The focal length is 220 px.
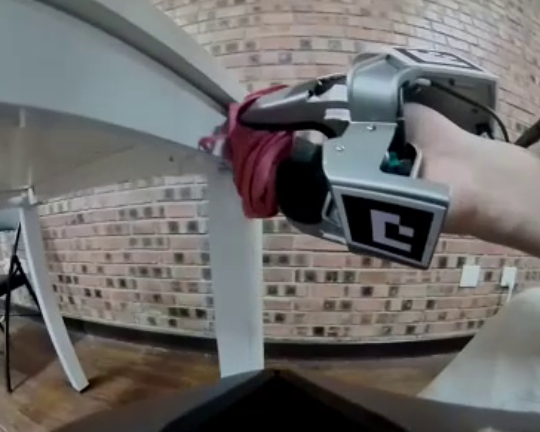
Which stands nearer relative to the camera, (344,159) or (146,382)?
(344,159)

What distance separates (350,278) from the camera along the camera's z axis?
2.523 ft

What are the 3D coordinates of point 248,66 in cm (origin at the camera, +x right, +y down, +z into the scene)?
(-7.6, -53.9, 76.1)

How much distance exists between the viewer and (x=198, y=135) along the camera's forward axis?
175 mm

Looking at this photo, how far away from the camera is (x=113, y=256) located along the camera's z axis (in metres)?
0.860

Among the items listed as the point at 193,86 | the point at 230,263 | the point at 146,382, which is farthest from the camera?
the point at 146,382

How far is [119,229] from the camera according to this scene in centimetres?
84.8

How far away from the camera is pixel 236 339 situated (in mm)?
259

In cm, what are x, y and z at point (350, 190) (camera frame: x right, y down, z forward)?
(3.7, -1.2, 10.1)

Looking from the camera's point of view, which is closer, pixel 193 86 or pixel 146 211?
pixel 193 86

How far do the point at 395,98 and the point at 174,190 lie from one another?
0.823 metres

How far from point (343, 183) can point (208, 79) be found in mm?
136

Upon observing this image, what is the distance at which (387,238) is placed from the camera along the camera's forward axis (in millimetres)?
108

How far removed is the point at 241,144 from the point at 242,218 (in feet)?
0.282

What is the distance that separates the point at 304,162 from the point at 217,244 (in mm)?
146

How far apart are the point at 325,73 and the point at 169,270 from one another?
0.927m

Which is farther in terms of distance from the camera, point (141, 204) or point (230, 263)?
point (141, 204)

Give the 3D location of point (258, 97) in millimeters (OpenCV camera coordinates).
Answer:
(-9, -100, 184)

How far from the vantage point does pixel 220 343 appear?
0.264 metres

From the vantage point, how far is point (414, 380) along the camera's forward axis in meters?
0.609

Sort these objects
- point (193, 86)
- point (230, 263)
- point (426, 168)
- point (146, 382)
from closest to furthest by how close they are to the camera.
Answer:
point (426, 168) → point (193, 86) → point (230, 263) → point (146, 382)

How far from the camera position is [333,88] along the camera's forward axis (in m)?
0.146

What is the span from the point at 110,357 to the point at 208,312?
1.739ft
